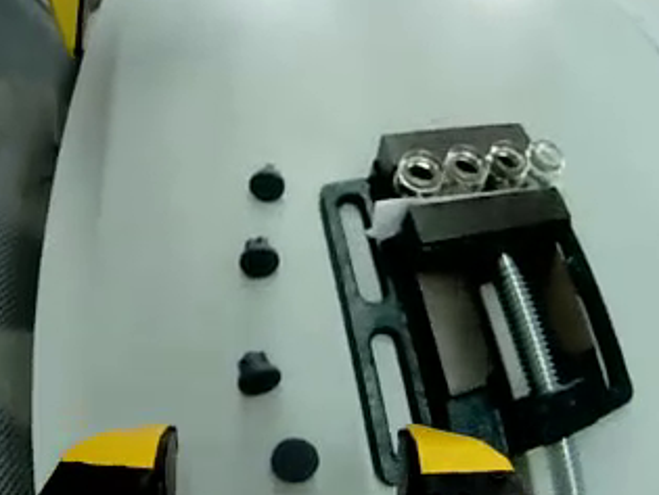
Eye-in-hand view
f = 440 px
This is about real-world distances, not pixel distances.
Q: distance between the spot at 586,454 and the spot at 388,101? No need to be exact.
about 24 cm

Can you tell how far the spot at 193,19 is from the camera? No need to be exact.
about 32 cm

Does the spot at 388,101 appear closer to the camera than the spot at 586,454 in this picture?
nope

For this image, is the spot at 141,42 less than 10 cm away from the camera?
nope

